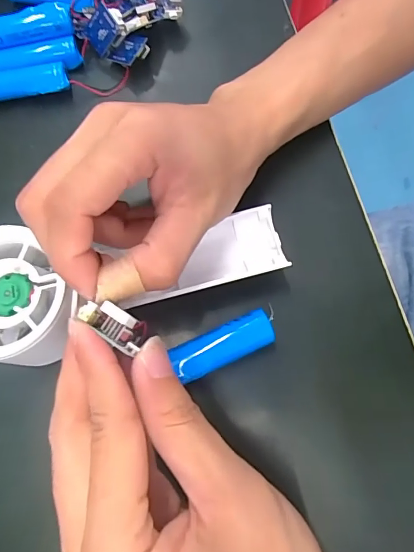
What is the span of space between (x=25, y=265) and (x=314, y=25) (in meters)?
0.218

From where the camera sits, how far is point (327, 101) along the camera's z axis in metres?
0.239

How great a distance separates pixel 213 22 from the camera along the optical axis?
29.8 cm

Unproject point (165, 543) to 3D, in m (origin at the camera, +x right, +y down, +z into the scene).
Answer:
(-0.012, 0.077, 0.138)

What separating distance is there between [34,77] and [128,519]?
25.2cm

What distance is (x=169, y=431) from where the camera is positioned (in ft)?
0.515

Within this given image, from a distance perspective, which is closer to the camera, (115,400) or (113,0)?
(115,400)

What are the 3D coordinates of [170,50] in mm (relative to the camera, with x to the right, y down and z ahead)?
(-27, -167, 293)

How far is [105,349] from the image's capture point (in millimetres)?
163

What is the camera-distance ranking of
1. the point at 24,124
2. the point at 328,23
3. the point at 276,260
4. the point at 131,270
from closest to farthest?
the point at 131,270 < the point at 276,260 < the point at 328,23 < the point at 24,124

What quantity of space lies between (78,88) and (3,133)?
5.7 centimetres

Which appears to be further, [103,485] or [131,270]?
[131,270]

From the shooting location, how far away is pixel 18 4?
289 millimetres

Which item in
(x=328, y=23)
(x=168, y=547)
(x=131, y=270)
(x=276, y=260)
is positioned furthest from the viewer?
(x=328, y=23)

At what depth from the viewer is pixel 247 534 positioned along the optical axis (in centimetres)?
14.4

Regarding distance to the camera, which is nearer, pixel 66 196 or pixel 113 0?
pixel 66 196

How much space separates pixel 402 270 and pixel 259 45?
0.761 feet

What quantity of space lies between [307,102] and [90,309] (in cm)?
15.8

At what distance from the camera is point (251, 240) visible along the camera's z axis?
22.5cm

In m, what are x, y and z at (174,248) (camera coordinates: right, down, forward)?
(-0.013, -0.012, 0.175)

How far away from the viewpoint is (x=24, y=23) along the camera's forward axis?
0.843 feet

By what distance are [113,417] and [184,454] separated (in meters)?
0.027

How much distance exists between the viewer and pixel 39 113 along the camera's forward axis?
0.269m
